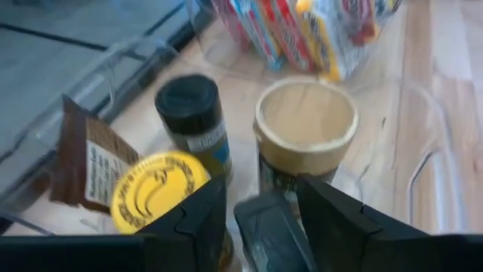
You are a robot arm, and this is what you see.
Suppose a toss meant for the brown packet at pixel <83, 163> hit the yellow-lidded jar at pixel <158, 188> instead. Did it go wide to the left or right of the target, as seen by the camera?
Right
If you trim the photo inward from its right edge, which gets cut off first, the tan-lidded jar at pixel <306, 124> or the yellow-lidded jar at pixel <158, 188>?
The tan-lidded jar
If a robot correctly reported which side of the black-capped bottle at pixel <195, 113> the brown packet at pixel <83, 163> is on, what did it report, left or right?
Left
If I stand where the camera is, which way do I move my hand to go from the black-capped bottle at pixel <195, 113> to the tan-lidded jar at pixel <306, 124>, left or right?
Right
